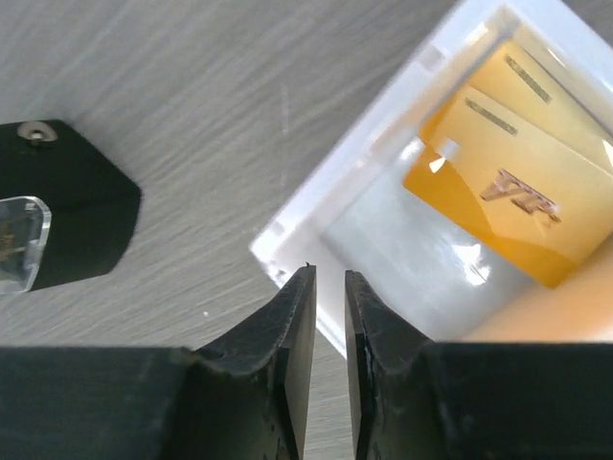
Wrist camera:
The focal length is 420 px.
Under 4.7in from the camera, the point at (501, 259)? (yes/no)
No
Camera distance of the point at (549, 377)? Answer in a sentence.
The camera sees the point at (549, 377) at a depth of 1.2in.
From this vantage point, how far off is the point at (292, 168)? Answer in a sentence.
The distance from the camera to the point at (292, 168) is 10.1in.
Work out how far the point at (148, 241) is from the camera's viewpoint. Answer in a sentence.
The picture puts the point at (148, 241) at a depth of 12.9in.
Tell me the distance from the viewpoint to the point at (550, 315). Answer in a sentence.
The estimated depth of the point at (550, 315) from the camera is 6.6in.
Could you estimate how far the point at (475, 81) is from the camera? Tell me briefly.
The point at (475, 81) is at a depth of 6.7in.
